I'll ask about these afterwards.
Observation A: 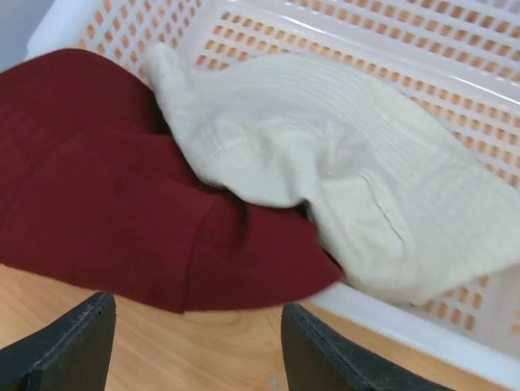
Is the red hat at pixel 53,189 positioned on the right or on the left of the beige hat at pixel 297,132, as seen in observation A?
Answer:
left
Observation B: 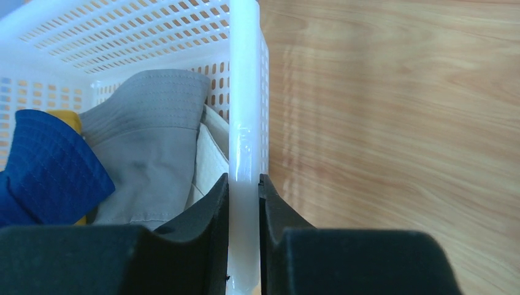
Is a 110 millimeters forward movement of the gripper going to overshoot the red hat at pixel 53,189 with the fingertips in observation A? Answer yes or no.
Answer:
Yes
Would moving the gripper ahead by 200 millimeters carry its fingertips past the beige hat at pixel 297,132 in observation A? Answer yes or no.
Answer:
Yes
